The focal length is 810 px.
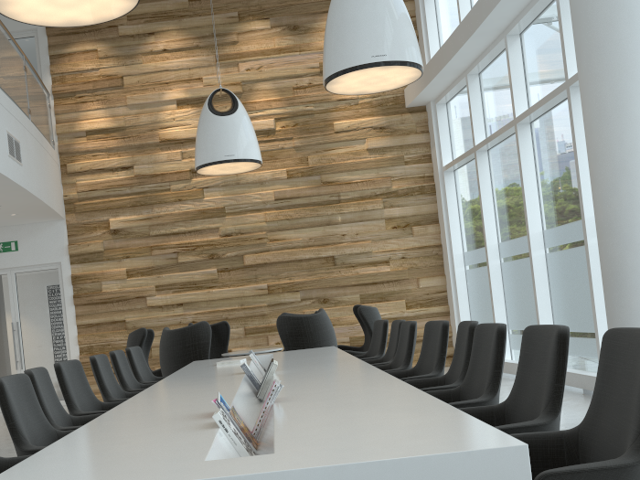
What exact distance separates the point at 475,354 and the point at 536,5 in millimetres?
6066

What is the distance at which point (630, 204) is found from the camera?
6.04m

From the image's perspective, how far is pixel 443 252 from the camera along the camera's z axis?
526 inches

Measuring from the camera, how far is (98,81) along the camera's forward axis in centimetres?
1352

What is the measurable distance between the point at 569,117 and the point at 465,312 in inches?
186

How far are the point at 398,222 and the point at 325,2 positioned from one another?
383 cm

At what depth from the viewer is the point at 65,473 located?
2297 millimetres

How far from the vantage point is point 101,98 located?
13527 mm

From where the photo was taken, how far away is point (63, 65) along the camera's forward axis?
1356cm

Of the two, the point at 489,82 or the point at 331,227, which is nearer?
the point at 489,82

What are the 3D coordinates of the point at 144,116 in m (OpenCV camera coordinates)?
(-2.92, -2.05, 13.51)

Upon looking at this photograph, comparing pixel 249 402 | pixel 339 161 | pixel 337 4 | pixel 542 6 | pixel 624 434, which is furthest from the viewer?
pixel 339 161

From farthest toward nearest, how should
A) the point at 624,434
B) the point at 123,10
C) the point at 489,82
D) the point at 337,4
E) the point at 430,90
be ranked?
1. the point at 430,90
2. the point at 489,82
3. the point at 337,4
4. the point at 123,10
5. the point at 624,434

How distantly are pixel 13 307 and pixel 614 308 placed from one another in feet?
33.7

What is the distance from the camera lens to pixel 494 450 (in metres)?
2.06

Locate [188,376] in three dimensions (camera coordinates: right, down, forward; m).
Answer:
(-1.00, 1.04, 6.10)

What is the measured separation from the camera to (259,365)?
294 inches

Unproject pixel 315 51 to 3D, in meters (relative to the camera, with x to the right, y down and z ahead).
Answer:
(-0.08, -3.09, 13.64)

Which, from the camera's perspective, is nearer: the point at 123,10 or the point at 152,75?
the point at 123,10

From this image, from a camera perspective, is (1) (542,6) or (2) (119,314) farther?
(2) (119,314)

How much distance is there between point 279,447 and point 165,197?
11.3 metres

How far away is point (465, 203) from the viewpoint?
12.8m

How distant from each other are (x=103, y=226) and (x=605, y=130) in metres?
9.19
